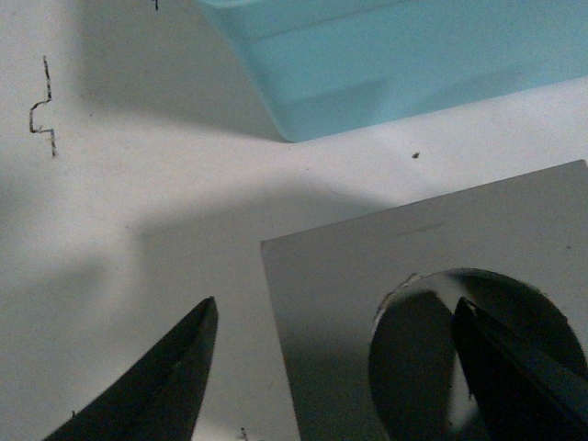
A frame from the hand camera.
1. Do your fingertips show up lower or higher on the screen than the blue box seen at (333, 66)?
In the camera image, the fingertips appear lower than the blue box seen at (333, 66).
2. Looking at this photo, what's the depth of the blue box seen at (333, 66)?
It's 5.1 inches away.
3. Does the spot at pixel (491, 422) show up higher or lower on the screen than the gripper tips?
The spot at pixel (491, 422) is lower in the shot.
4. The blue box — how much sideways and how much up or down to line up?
Just 0.2 inches to the right and 2.1 inches up.
